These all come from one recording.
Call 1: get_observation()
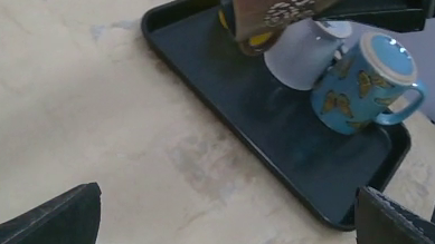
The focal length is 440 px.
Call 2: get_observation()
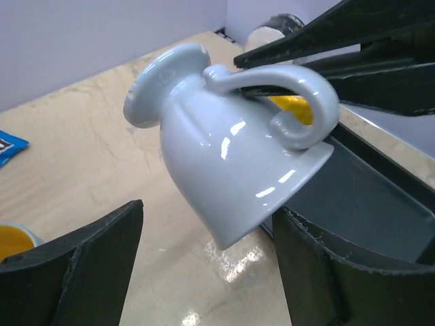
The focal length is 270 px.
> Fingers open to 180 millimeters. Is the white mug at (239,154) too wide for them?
No.
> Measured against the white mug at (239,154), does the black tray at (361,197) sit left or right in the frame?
Right.
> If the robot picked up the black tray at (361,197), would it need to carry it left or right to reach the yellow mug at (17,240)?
Left.
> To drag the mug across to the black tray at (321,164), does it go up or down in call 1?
Down.
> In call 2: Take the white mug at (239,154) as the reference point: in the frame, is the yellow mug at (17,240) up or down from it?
Down.
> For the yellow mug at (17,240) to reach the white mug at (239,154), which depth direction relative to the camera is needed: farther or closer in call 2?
Closer.
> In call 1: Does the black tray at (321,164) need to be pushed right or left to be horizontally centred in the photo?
Left.
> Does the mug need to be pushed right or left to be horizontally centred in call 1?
Left.
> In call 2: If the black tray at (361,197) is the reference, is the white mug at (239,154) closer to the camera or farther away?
Closer.
